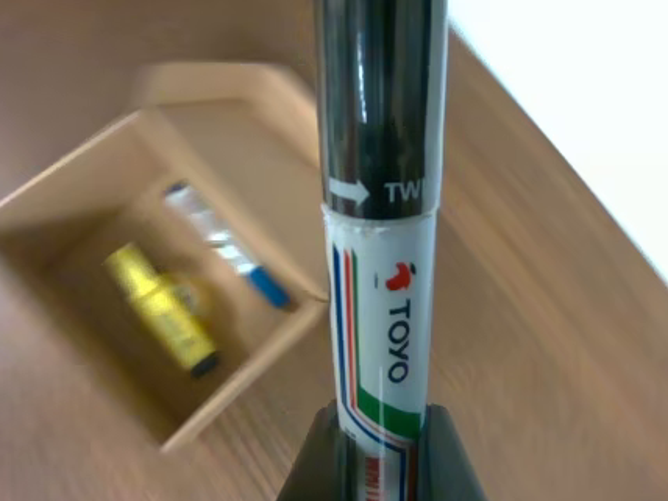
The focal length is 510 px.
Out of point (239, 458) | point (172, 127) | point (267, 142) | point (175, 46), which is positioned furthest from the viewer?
point (175, 46)

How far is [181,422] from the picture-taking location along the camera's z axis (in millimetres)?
411

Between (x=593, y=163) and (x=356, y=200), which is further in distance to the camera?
(x=593, y=163)

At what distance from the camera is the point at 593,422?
436mm

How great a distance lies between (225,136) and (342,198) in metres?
0.373

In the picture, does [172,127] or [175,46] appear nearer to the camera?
[172,127]

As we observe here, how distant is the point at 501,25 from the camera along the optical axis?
48.2 centimetres

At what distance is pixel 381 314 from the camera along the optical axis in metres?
0.066

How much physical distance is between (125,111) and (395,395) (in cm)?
47.2

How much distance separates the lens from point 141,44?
19.49 inches

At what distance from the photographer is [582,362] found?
44.9 centimetres

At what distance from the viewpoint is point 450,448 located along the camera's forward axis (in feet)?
0.238

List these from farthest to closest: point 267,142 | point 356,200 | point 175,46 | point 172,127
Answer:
point 175,46 > point 267,142 > point 172,127 > point 356,200

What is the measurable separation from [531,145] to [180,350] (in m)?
0.383

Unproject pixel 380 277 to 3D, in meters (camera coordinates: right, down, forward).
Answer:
(0.006, 0.003, 0.064)

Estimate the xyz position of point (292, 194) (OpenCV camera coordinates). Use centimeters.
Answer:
(-3.4, -4.8, 44.0)

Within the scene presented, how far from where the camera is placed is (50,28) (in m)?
0.491

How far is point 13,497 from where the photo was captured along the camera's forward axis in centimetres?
39.3

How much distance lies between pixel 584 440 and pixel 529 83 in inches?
13.65

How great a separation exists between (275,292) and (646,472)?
0.368m

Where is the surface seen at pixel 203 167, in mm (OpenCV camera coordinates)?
(-94, -61, 381)

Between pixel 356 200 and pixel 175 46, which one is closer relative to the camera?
pixel 356 200

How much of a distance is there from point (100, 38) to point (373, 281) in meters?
0.524
